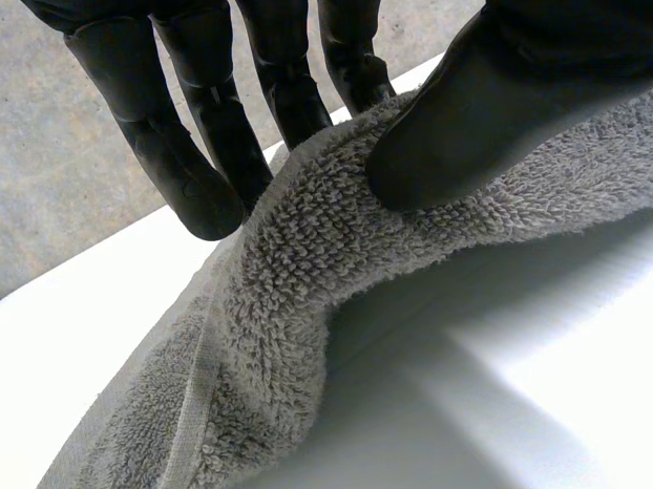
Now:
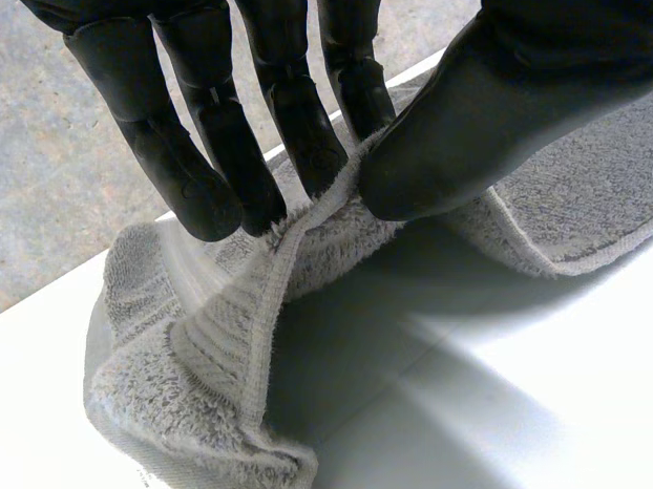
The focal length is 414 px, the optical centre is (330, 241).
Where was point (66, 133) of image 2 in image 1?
[95, 115]
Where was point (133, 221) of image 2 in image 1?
[154, 201]
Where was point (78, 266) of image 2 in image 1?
[104, 239]
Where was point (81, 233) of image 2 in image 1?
[106, 209]
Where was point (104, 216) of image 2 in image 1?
[128, 194]
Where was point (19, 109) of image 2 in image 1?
[53, 92]
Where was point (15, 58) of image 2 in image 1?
[51, 43]
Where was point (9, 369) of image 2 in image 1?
[41, 330]
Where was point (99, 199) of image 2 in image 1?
[124, 179]
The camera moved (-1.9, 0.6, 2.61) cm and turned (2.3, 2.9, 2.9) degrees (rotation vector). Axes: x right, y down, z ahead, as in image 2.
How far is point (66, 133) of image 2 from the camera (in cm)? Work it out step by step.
In image 1: (95, 115)
Lens distortion: small
Corrected for the turn = (95, 115) rotated by (-2.3, -2.9, -2.9) degrees = (63, 142)
Disparity in y = 142 - 133 = 9 px, too small to triangulate
Depth ≈ 53.7 cm
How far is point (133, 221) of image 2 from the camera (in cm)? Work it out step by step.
In image 1: (154, 201)
Lens distortion: small
Corrected for the turn = (154, 201) rotated by (-2.3, -2.9, -2.9) degrees = (128, 227)
Disparity in y = 227 - 221 = 6 px, too small to triangulate
Depth ≈ 59.5 cm
